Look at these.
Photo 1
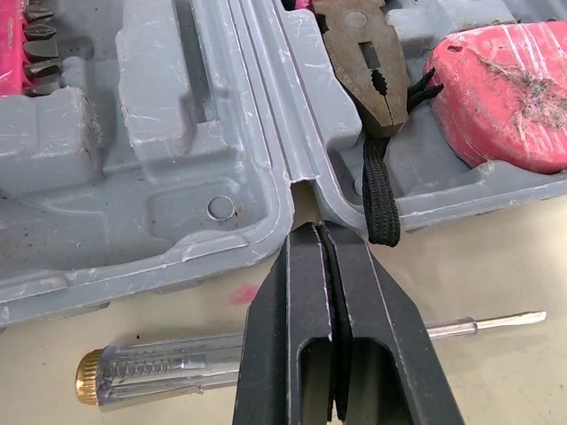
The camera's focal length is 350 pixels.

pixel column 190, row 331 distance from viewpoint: 10 cm.
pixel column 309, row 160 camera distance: 10 cm.
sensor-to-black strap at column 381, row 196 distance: 9 cm.
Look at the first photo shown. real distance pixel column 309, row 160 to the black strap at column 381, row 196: 2 cm.
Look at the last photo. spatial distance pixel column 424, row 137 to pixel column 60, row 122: 11 cm.
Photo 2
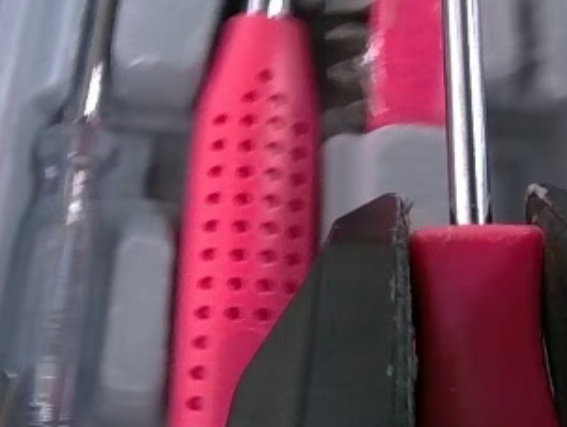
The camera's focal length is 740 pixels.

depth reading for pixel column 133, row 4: 13 cm.
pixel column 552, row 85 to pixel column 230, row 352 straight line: 8 cm.
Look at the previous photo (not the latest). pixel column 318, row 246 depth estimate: 8 cm.
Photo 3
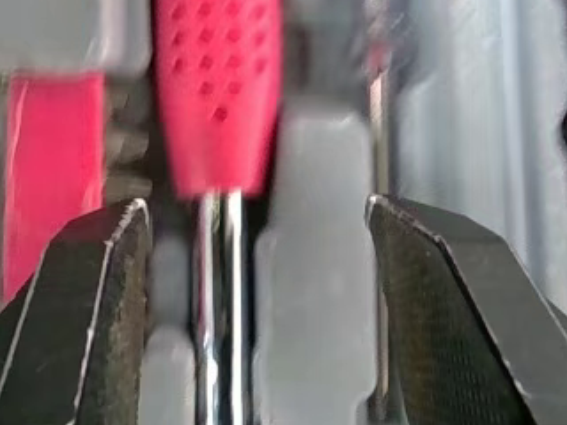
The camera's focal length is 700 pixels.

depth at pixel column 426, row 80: 12 cm.
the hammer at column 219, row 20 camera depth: 12 cm.
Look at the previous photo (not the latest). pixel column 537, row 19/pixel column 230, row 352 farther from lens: Pixel column 537, row 19.
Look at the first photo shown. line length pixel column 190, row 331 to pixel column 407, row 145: 9 cm.
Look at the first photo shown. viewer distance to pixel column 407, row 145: 12 cm.
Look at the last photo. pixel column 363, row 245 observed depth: 12 cm.
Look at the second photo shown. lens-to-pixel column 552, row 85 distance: 14 cm.
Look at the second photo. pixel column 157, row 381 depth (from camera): 13 cm.
